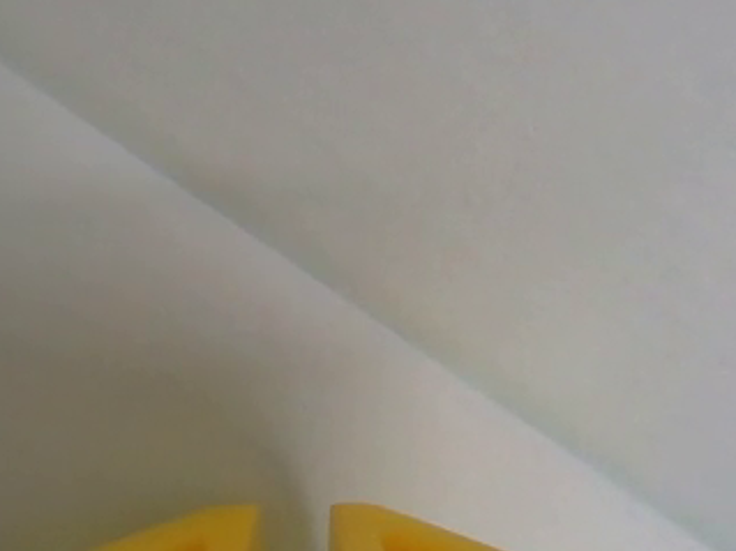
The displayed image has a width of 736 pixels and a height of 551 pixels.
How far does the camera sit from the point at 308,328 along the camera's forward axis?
0.098 meters

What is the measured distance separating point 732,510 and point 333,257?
2.66 inches

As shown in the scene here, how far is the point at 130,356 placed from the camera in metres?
0.094

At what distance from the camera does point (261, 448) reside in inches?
3.93

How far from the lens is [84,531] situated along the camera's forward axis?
0.307ft

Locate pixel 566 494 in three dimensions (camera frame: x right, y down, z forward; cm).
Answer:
(2.4, 2.6, 11.5)

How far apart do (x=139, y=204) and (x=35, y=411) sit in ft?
0.077

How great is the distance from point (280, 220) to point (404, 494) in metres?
0.036

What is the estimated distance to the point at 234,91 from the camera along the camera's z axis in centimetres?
8.8

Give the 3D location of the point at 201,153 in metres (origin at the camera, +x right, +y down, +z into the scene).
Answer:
(-0.017, -0.012, 0.090)

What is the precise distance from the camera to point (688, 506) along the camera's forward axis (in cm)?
12.4

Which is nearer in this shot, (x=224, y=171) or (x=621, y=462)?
(x=224, y=171)

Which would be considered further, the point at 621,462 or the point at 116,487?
the point at 621,462

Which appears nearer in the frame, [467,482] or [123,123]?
[123,123]

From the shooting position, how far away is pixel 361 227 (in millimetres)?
96

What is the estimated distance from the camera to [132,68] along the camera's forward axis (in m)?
0.085

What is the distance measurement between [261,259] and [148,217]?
0.013 metres

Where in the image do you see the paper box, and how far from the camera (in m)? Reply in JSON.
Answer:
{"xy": [478, 3], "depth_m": 0.089}
